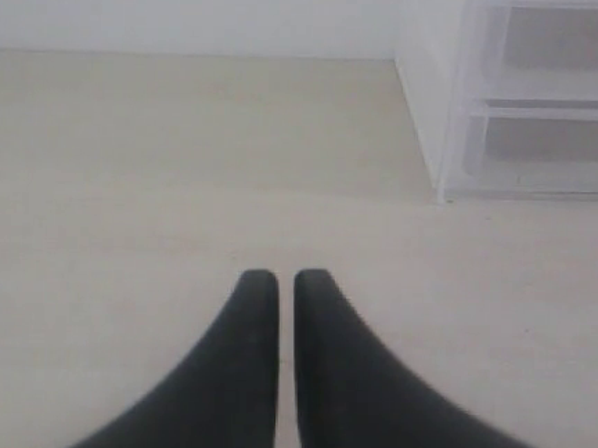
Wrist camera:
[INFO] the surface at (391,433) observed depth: 2.6 in.
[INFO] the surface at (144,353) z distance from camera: 14.3 in.
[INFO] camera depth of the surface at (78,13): 25.6 in.
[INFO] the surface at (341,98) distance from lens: 24.0 in.
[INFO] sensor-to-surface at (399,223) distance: 18.0 in.
